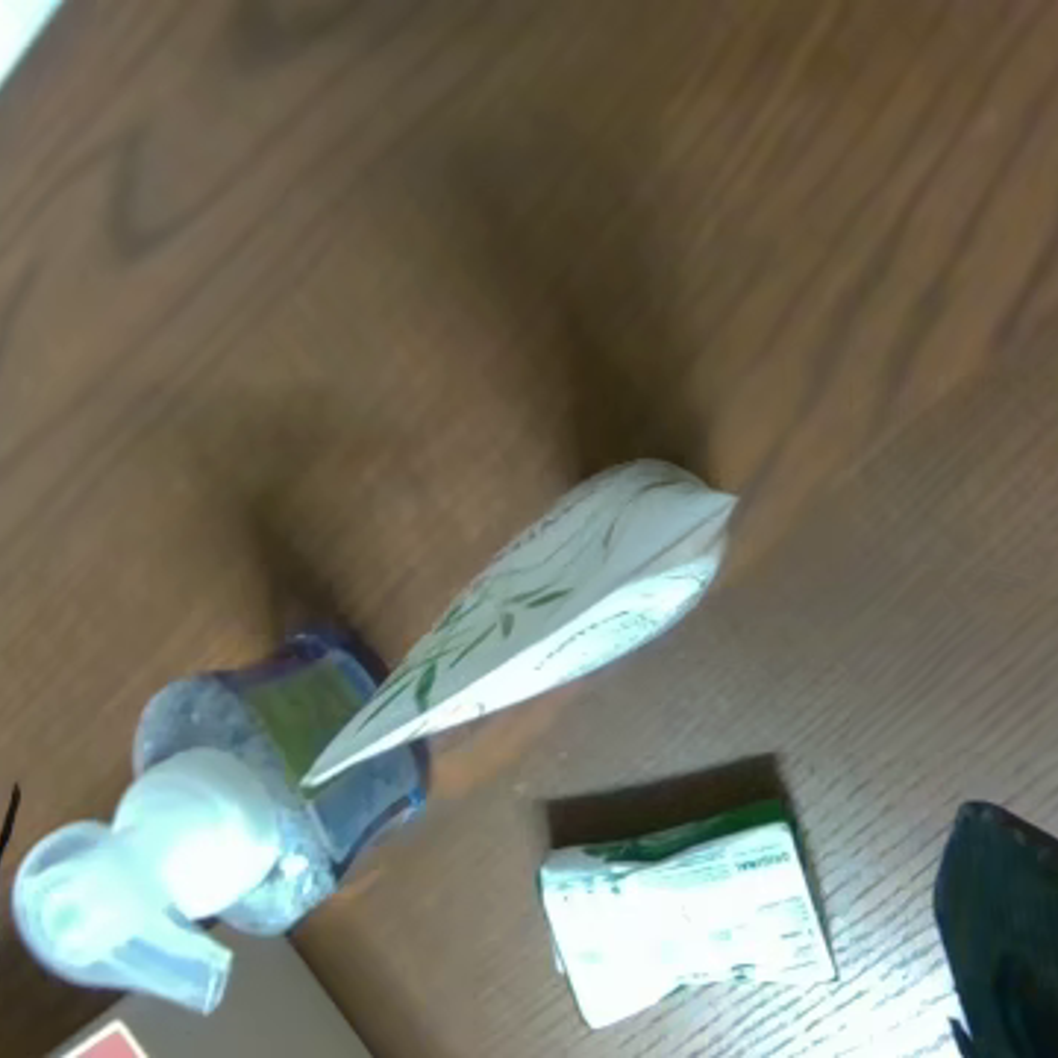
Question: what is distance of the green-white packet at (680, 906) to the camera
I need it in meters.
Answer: 0.305 meters

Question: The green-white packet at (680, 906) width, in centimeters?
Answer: 4.7 centimeters

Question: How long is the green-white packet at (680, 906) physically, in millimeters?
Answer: 83 millimeters

